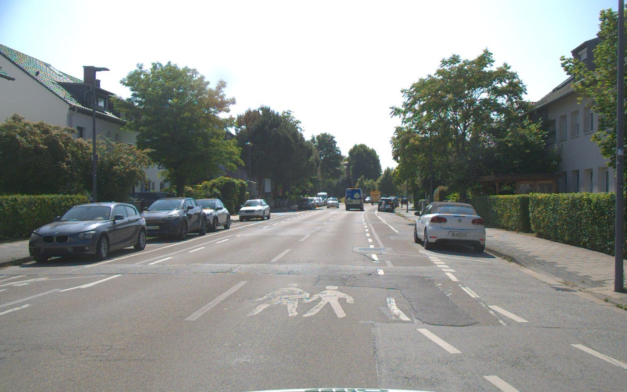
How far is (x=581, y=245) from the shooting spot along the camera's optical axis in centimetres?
1557

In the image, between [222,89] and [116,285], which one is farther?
[222,89]

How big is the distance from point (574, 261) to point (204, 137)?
28.2 metres

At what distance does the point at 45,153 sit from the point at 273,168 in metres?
43.0

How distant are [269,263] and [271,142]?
55.8m

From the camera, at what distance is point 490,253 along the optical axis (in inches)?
602

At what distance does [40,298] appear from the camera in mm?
8192

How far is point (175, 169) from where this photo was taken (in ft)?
121

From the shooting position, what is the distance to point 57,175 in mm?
23459

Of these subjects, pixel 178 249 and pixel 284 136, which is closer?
pixel 178 249

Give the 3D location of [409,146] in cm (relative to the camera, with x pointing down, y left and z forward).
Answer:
(-281, -583, 3370)

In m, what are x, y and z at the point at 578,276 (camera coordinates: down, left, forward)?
(1.62, -5.30, 10.74)

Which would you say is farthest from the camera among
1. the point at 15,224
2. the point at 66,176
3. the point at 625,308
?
the point at 66,176

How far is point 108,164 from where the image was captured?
26.3 meters

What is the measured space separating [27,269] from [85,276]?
237 centimetres

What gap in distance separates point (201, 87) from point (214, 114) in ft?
6.58

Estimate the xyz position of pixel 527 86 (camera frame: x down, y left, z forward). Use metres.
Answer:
(-6.91, -14.20, 35.78)

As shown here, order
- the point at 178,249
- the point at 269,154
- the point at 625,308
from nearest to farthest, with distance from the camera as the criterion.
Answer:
1. the point at 625,308
2. the point at 178,249
3. the point at 269,154

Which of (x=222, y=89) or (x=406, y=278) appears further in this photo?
(x=222, y=89)

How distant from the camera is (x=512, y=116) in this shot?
3298 cm

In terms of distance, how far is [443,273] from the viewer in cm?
1050

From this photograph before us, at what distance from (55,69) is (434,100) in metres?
27.0

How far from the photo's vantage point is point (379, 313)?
6.71 m
